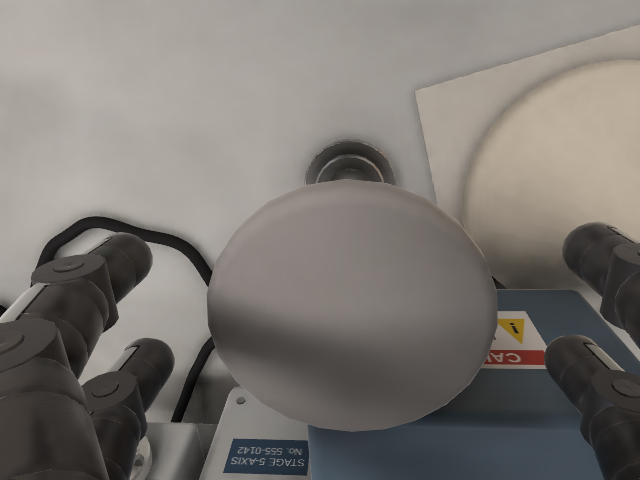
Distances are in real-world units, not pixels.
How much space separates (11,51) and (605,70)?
0.322 metres

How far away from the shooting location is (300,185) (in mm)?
273

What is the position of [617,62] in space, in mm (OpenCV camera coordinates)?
(153, -91, 225)

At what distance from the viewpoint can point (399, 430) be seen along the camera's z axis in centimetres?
15.7

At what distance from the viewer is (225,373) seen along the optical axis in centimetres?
34.3

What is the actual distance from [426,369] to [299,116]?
0.172 meters

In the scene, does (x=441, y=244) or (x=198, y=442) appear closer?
(x=441, y=244)

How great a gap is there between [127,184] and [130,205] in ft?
0.047

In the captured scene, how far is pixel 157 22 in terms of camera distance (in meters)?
0.240

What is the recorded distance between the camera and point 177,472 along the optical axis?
0.740 feet

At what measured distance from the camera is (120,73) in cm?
25.3

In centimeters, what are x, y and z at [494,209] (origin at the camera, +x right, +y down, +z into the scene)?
(9.6, -1.7, 24.2)

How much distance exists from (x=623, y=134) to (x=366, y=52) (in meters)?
0.132

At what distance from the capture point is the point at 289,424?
260mm

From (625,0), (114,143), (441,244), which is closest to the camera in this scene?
(441,244)

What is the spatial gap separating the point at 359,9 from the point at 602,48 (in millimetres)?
128

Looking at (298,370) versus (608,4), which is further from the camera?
(608,4)

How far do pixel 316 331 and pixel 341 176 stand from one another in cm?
12.3

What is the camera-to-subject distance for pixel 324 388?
13.7cm

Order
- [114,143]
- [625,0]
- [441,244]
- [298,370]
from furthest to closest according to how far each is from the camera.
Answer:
[114,143] > [625,0] > [298,370] > [441,244]

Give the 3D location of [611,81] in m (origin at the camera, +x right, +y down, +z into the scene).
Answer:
(0.144, -0.078, 0.216)

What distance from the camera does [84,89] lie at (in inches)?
10.15

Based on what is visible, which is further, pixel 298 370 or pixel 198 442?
pixel 198 442
